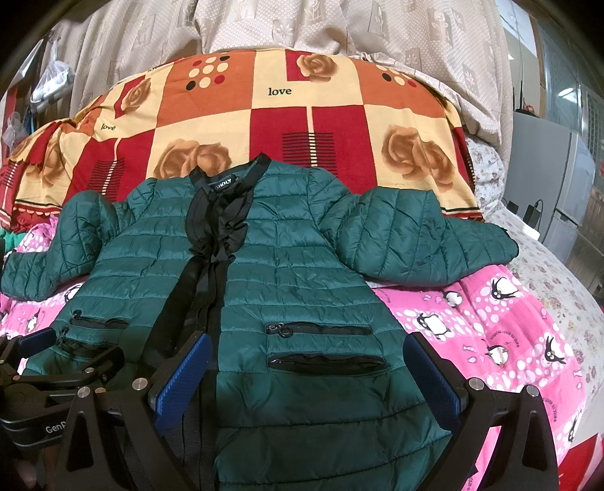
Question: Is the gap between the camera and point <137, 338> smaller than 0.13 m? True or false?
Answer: false

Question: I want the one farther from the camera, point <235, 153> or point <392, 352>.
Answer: point <235, 153>

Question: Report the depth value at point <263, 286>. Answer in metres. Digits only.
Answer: 0.283

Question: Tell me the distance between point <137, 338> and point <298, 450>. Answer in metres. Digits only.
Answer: 0.174

